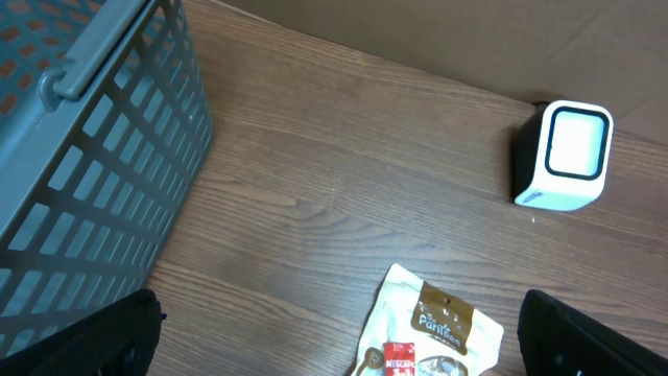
- What's the depth to pixel (204, 56)?
- 49.5 cm
- distance camera pixel (337, 62)
- 50.9 cm
- What distance separates pixel (229, 134) from pixel (613, 257)?
- 54.2 cm
- Give me the depth of pixel (516, 117).
- 50.4 cm
- Tell me the distance between the camera and pixel (291, 330).
- 39.2 cm
- Which is farther away in this picture, pixel (613, 257) or pixel (47, 18)?
- pixel (613, 257)
- how far away is pixel (229, 134) from the camera in this shot
- 46.1 cm
